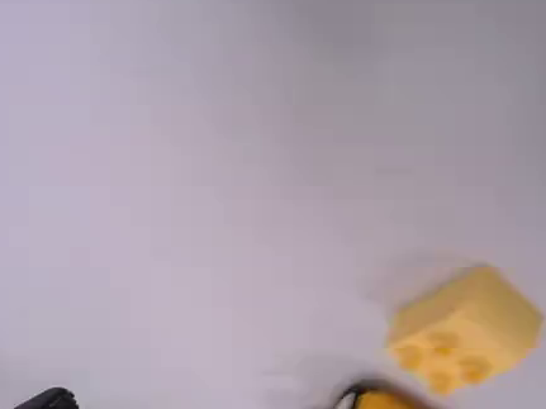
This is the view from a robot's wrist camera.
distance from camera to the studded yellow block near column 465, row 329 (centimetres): 15.5
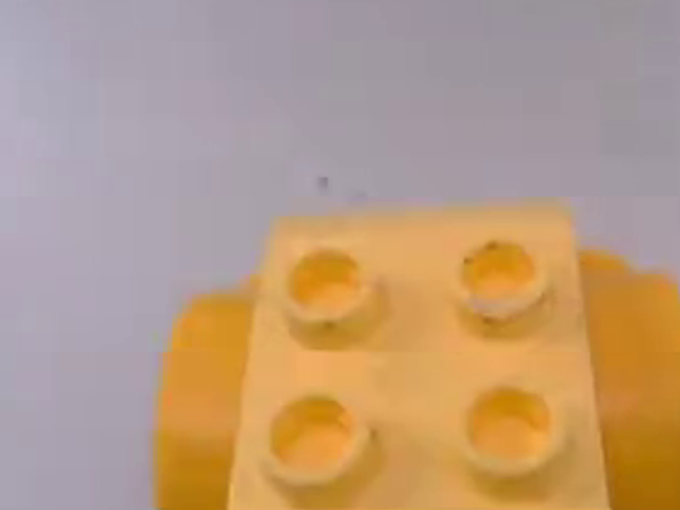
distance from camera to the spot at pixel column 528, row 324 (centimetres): 8.9
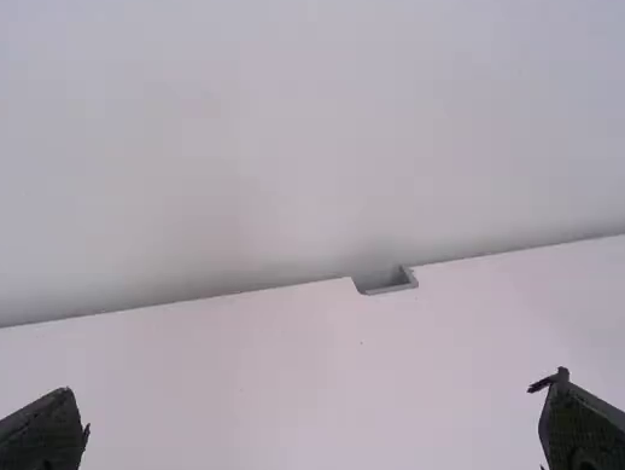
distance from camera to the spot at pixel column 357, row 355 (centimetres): 41.9
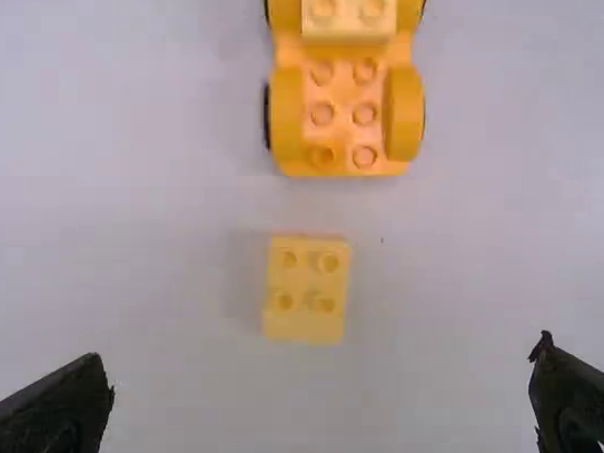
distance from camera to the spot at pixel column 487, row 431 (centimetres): 20.4
